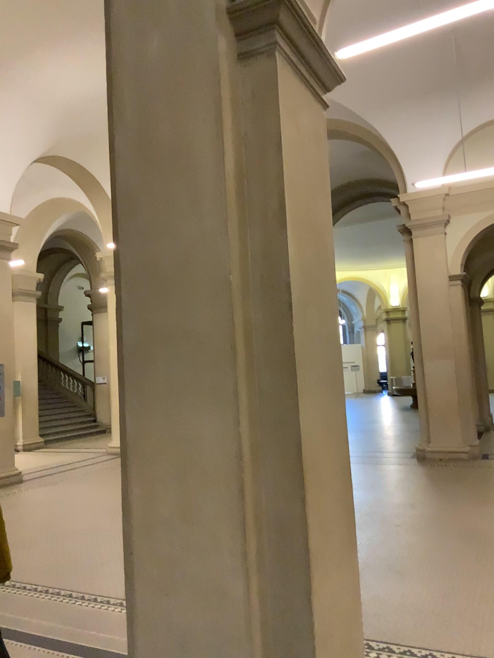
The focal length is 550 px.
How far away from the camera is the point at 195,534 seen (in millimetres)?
2117

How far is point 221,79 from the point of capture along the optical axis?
2.19 metres

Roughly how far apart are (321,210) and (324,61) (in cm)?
69

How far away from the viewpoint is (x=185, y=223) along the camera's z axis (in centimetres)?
222

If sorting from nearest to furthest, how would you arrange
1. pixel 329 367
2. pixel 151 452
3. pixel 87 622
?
1. pixel 151 452
2. pixel 329 367
3. pixel 87 622

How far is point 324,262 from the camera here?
2.59 metres

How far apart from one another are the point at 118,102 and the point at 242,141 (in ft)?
1.92

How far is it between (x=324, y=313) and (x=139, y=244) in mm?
905

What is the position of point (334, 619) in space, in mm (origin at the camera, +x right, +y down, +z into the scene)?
(382, 1283, 2352)

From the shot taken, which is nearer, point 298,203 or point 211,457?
point 211,457

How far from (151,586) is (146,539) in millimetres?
177

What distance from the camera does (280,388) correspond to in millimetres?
2186

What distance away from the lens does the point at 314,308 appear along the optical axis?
2488 mm

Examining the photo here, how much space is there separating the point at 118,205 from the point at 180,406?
905 mm

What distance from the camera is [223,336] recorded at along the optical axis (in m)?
2.13

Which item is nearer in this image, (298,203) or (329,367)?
(298,203)

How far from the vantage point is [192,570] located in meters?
2.11

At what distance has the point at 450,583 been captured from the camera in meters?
4.00

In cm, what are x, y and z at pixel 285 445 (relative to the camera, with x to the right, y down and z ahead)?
(16, 49, 218)

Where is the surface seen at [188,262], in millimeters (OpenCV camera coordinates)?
(-234, -241, 2201)

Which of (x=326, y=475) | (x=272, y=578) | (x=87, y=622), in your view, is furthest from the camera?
(x=87, y=622)

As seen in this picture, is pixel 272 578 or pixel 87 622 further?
pixel 87 622

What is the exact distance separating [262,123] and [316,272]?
0.70 metres
